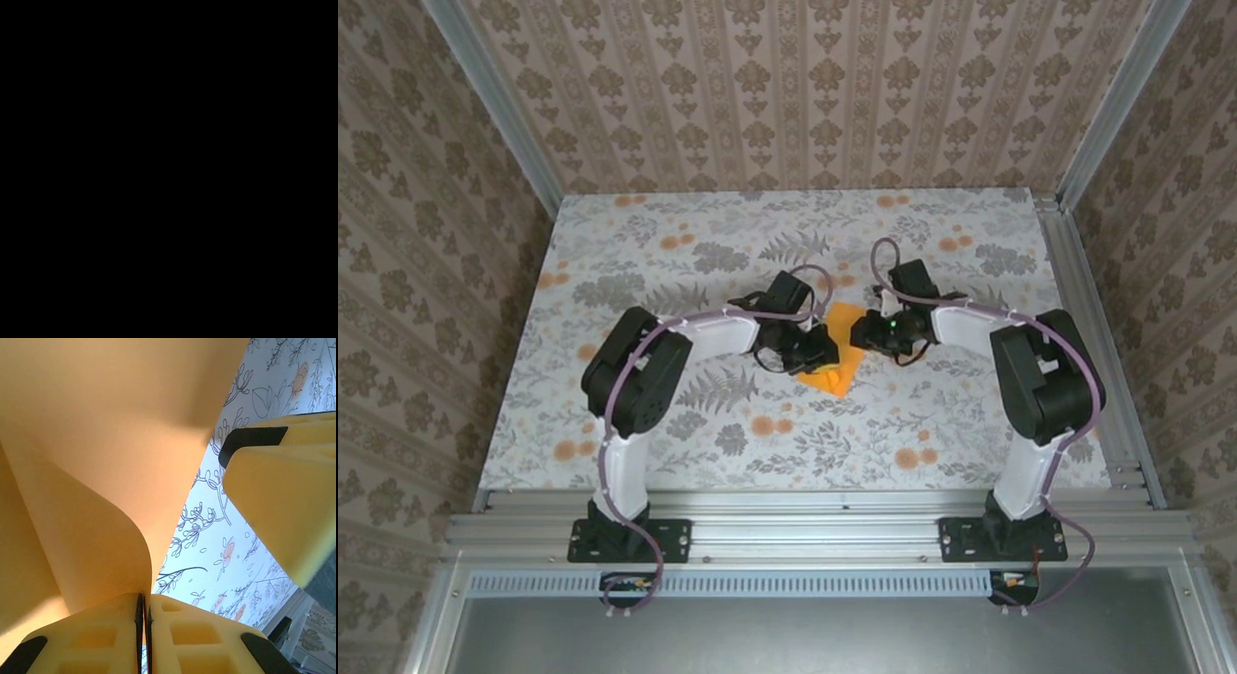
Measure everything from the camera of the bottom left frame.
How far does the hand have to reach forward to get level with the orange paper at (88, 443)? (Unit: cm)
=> 1.4 centimeters
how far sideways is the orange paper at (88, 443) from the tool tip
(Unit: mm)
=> 17 millimeters left
